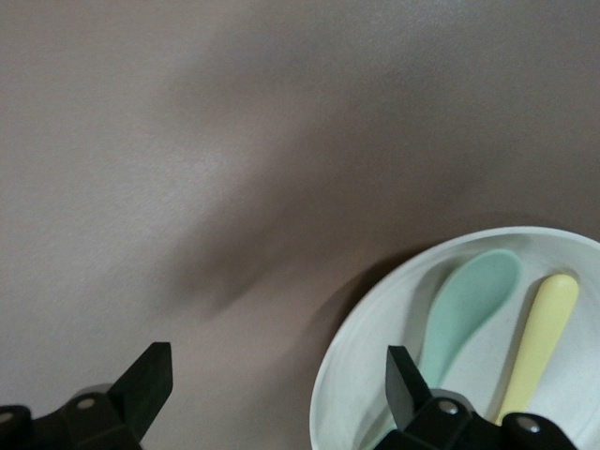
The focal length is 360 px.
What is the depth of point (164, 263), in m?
0.185
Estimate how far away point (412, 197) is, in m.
0.190
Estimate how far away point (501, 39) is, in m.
0.175
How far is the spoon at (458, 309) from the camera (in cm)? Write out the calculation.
True size ≈ 3.0 cm
Endpoints: (438, 293), (481, 327)
Size in pixels = √((481 - 438)² + (327 - 293)²) = 55 px
Depth = focal length × true size / size in pixels = 360 × 3.0 / 55 = 19.6 cm
